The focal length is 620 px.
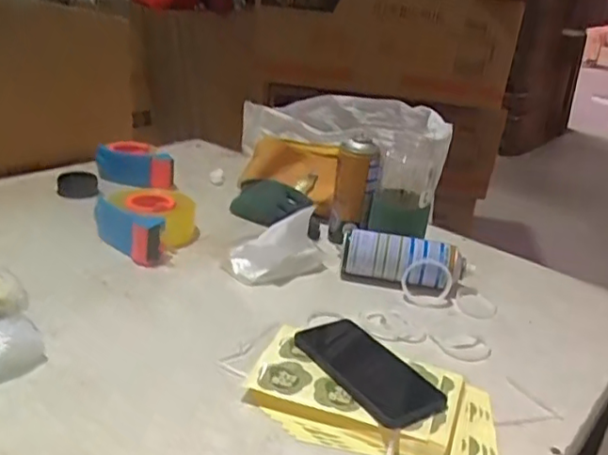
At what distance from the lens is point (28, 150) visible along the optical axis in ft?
5.126

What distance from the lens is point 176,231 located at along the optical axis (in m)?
0.968

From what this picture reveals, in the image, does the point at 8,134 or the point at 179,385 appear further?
the point at 8,134

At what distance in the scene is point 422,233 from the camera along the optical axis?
2.988ft

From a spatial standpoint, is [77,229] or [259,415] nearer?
[259,415]

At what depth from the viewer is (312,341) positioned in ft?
2.214

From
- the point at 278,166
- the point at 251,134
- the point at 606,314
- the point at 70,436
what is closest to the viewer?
the point at 70,436

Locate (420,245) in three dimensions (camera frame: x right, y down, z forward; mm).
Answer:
(162, 26, 866)

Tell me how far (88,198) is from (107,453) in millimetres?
613

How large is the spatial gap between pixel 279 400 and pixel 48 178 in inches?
28.25

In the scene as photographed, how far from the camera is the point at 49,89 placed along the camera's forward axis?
146.9cm

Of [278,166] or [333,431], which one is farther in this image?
[278,166]

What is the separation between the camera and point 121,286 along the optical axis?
0.821 meters

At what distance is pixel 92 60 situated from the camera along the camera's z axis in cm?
141.3

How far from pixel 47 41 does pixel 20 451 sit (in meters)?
1.125

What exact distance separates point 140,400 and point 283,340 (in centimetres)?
16.5

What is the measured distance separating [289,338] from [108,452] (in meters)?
0.224

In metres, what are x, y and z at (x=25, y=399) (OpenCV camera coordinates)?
(-0.271, 0.167, 0.605)

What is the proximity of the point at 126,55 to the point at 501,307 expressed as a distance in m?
0.992

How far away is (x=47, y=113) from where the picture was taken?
1502 millimetres

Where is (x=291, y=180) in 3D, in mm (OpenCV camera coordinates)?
(-24, -91, 1194)

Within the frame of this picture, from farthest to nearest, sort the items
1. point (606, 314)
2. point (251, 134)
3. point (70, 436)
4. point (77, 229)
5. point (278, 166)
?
point (251, 134) > point (278, 166) > point (77, 229) > point (606, 314) > point (70, 436)

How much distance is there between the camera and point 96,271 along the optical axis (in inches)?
33.62
